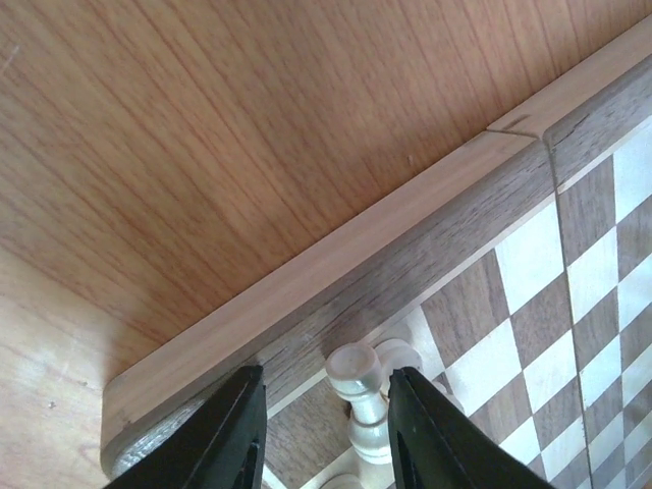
Estimate how far from the lens the surface at (220, 248) is.
[A] 0.110 metres
[B] 0.192 metres
[C] 0.583 metres
[D] 0.334 metres
Answer:
A
Which one is less deep in the scene, the surface at (200, 262) or the surface at (567, 230)?
[A] the surface at (200, 262)
[B] the surface at (567, 230)
Answer:
A
What's the depth of the surface at (545, 125) in this frame?
[A] 0.015 metres
[B] 0.061 metres
[C] 0.122 metres
[D] 0.030 metres
Answer:
C
Who's closer to the camera, the surface at (530, 424) or the surface at (68, 451)?
[A] the surface at (530, 424)
[B] the surface at (68, 451)
Answer:
B
What distance is the surface at (70, 352) from the camera at?
[A] 0.027 metres
[B] 0.052 metres
[C] 0.101 metres
Answer:
C
